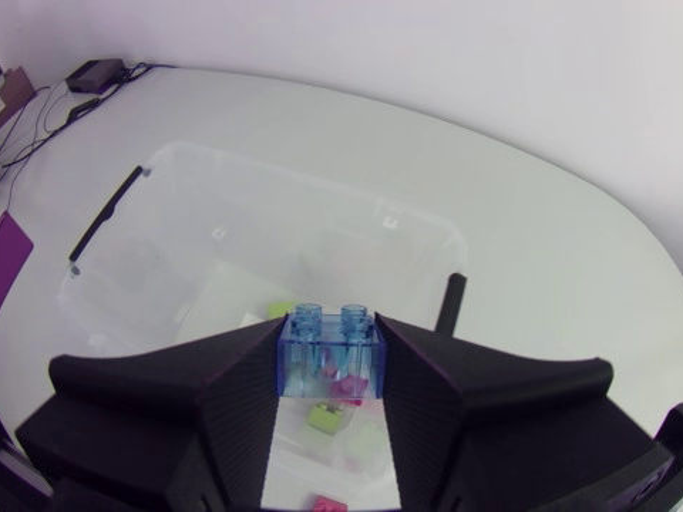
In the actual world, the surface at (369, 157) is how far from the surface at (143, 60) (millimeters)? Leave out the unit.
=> 771
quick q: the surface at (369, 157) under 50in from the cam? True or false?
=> True
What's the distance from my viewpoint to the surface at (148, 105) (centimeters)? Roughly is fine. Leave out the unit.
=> 58
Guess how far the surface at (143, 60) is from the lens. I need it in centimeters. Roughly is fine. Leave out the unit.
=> 68
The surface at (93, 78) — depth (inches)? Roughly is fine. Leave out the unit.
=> 24
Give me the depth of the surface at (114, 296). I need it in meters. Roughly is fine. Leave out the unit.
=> 0.25
